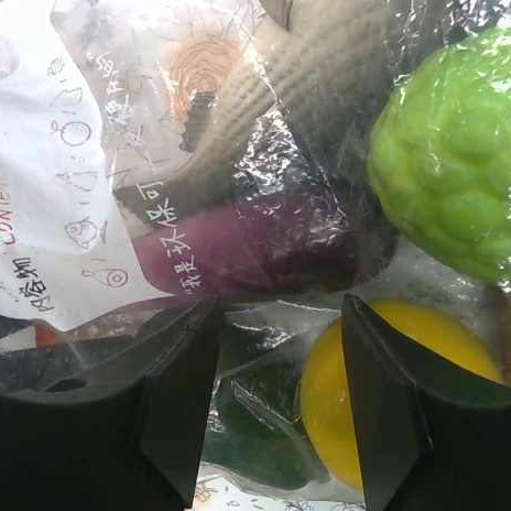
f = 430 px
If this image were mirrored left-to-right, would the yellow-green fake fruit at [502, 161] then be to the left or right of the yellow fruit at [326, 414]?
Answer:
left
Is the yellow-green fake fruit at [502, 161] neither left of the centre nor in the exact middle of the photo?
Answer:
yes
